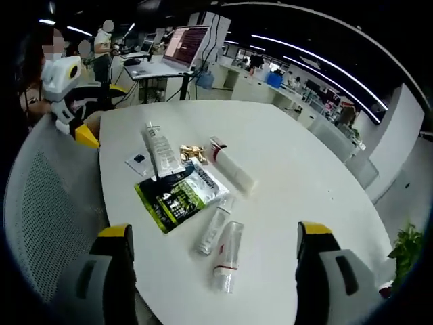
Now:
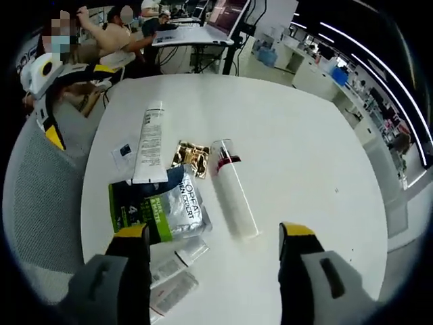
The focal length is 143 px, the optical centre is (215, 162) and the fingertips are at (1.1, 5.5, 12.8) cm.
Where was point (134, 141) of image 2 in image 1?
[144, 151]
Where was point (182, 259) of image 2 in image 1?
[225, 210]
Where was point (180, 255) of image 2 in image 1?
[223, 207]
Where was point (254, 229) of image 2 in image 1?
[253, 181]
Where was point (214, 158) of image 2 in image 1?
[209, 151]
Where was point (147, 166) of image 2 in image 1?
[166, 163]
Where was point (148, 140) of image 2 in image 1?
[160, 146]
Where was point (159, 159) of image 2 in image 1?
[174, 157]
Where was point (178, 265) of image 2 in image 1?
[224, 214]
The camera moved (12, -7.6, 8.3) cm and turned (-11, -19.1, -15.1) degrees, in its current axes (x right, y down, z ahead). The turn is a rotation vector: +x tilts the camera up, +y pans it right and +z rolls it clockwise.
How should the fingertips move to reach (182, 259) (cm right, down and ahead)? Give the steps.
Same point in image 1: (225, 210)
Lens distortion: too large to triangulate
Depth by eye ≈ 14.8 cm
Right of the camera ≈ -4.2 cm
Down from the camera ≈ 12.5 cm
Offset = (right, down, depth) - fingertips = (-4.2, 12.5, 14.8) - (1.1, 5.5, 12.8) = (-5.3, 7.0, 2.0) cm
Would closing now pinch that exact spot? no
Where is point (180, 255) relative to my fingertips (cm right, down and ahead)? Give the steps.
Same point in image 1: (223, 207)
Lens distortion: noticeable, but triangulation still works here
Without the rotation = (223, 207) rotated by (11, 19.1, 15.1) degrees = (263, 187)
Parallax in x = 263 - 180 = 83 px
Pixels from centre = 263 - 215 = 48 px
Depth = (focal length · move right - pixels from centre · move ahead) / parallax = (143 · 12 - 48 · 8.3) / 83 = (1716 - 398.4) / 83 = 1317.6 / 83 = 15.9 cm
Right of the camera ≈ -4.6 cm
Down from the camera ≈ 12.6 cm
Offset = (right, down, depth) - fingertips = (-4.6, 12.6, 15.9) - (1.1, 5.5, 12.8) = (-5.7, 7.1, 3.1) cm
Would closing now pinch that exact spot? no
